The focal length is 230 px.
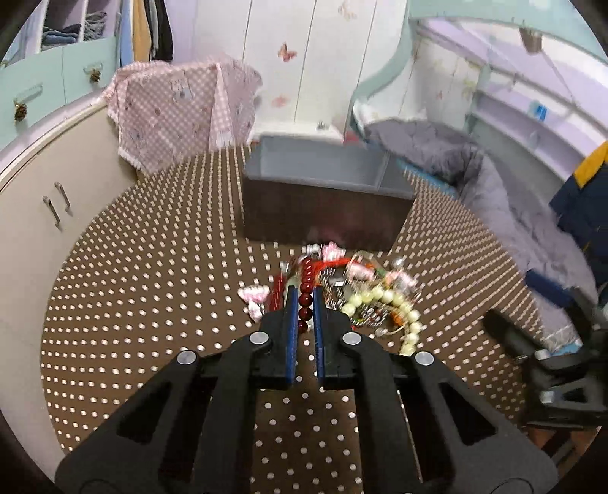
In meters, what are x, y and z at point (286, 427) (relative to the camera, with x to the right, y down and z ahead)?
(-0.011, 0.111, 0.102)

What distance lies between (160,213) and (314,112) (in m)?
1.499

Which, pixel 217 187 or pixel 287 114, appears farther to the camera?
pixel 287 114

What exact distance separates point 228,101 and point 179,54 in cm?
76.7

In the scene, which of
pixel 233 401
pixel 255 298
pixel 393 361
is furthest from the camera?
pixel 255 298

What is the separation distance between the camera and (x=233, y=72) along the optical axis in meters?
0.841

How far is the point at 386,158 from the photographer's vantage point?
23.6 centimetres

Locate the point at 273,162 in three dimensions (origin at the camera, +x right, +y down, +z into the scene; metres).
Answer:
(-0.035, -0.078, 0.246)

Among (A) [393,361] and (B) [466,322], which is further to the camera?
(B) [466,322]

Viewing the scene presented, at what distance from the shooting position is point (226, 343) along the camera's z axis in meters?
0.137

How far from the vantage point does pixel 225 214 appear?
9.05 inches

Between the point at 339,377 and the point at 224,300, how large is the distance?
12.1 cm

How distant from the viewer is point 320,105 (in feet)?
4.679

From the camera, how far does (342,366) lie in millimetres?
67

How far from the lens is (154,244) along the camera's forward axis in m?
0.187

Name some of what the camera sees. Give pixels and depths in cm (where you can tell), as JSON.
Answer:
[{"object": "pink charms", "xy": [253, 298], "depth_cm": 16.1}, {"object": "pale green bead strand", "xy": [384, 300]}, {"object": "red bead bracelet", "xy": [306, 293]}]

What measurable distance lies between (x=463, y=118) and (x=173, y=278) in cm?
224.2

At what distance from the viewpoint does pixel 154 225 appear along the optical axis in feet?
0.666
